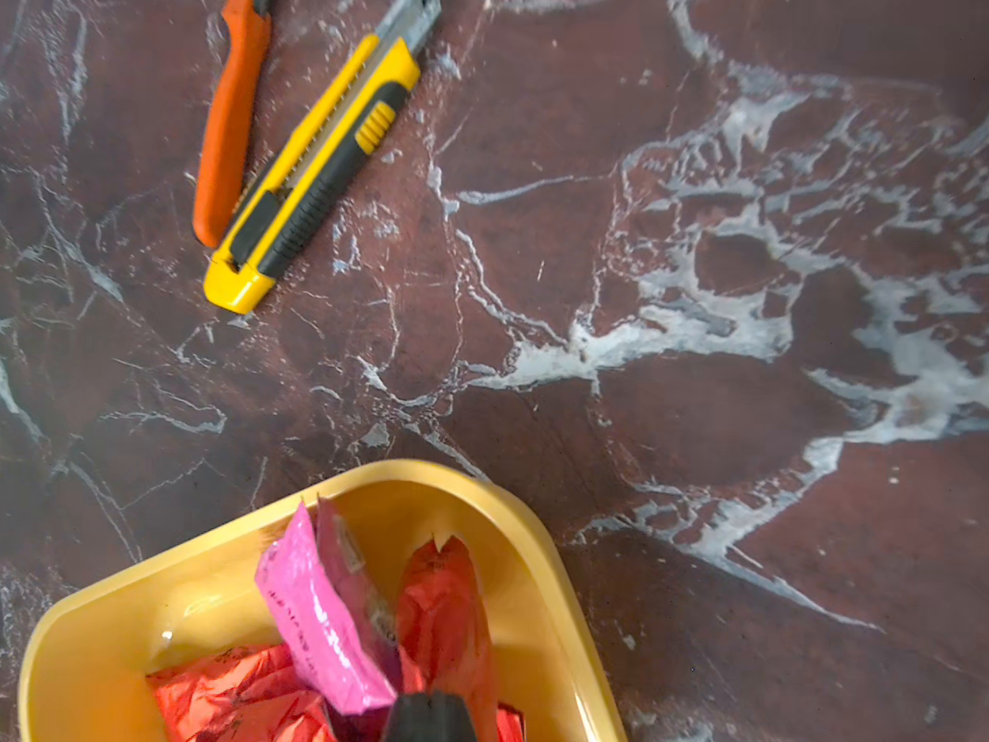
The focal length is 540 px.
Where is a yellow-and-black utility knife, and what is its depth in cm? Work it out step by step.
Pixel: (291, 194)
Edges: (211, 301), (439, 4)
Apparent size = sqrt((439 - 211)**2 + (301 - 4)**2) = 374 px
Physical size ~ 15.4 cm
Distance = focal length * physical size / apparent size = 540 * 15.4 / 374 = 22.2 cm
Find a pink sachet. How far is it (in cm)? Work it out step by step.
Pixel: (329, 610)
Edges: (289, 523), (373, 709)
Apparent size = sqrt((373 - 289)**2 + (709 - 523)**2) = 204 px
Physical size ~ 5.5 cm
Distance = focal length * physical size / apparent size = 540 * 5.5 / 204 = 14.6 cm
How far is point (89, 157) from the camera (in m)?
0.315
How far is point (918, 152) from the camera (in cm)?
16.4
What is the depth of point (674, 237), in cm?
19.1
